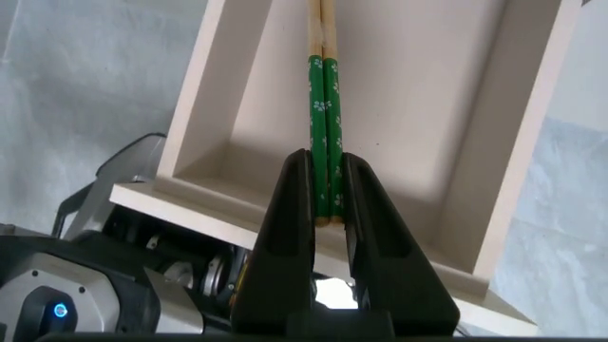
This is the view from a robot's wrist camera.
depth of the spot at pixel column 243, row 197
36 cm

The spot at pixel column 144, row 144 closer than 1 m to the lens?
Yes

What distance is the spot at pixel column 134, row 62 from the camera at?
89 cm

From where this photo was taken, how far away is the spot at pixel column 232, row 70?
40 cm

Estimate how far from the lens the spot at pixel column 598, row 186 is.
76 cm

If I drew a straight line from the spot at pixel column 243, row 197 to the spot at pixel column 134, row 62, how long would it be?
76 cm

